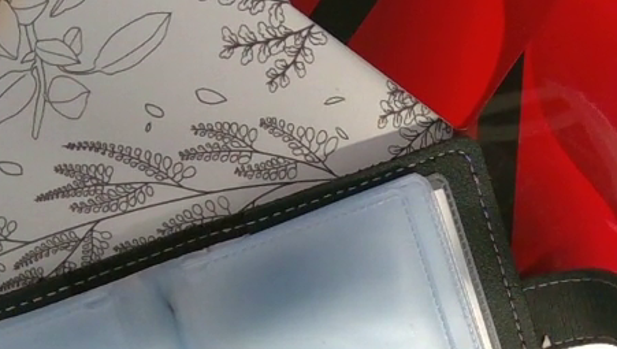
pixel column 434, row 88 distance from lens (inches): 5.7
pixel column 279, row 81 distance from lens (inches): 5.6
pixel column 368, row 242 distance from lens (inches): 5.3
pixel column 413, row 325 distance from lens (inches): 5.4
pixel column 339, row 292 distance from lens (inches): 5.3
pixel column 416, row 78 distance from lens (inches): 5.7
